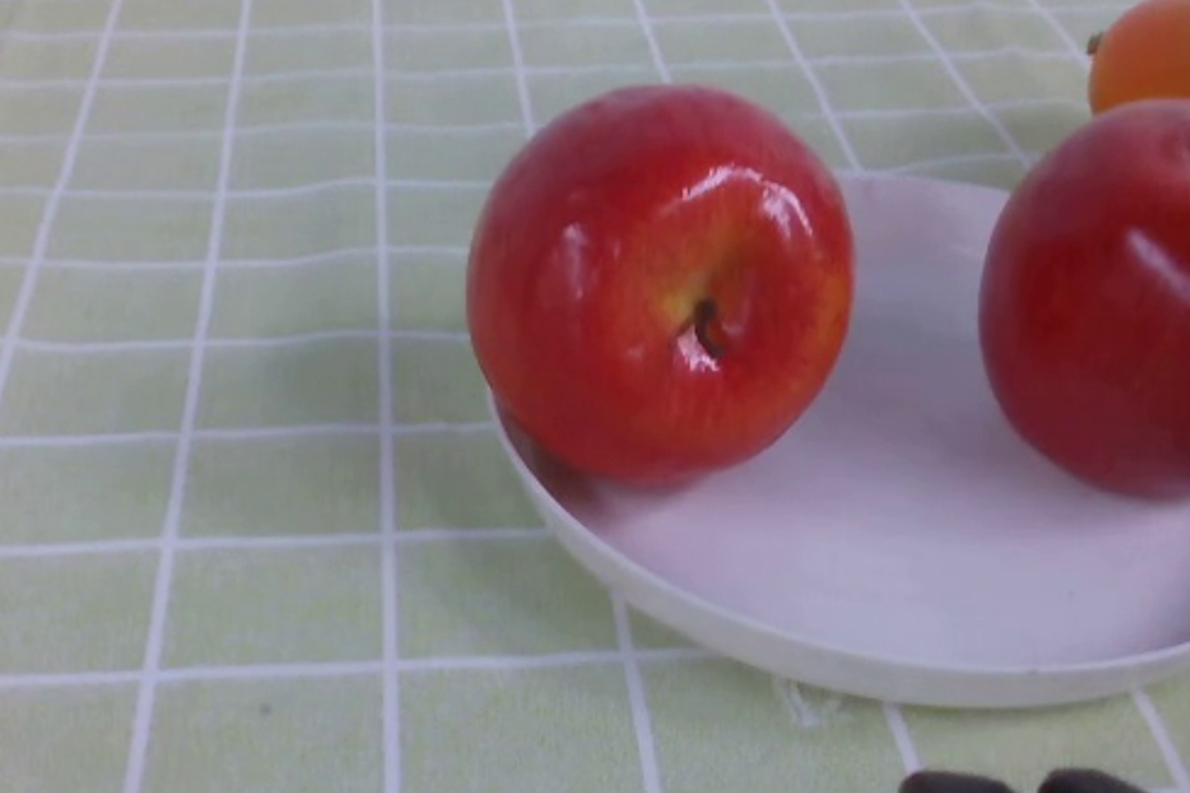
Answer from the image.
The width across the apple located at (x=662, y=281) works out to 0.078 m.
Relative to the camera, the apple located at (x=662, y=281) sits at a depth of 0.282 m.
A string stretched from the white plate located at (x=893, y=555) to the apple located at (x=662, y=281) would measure 0.081 m.
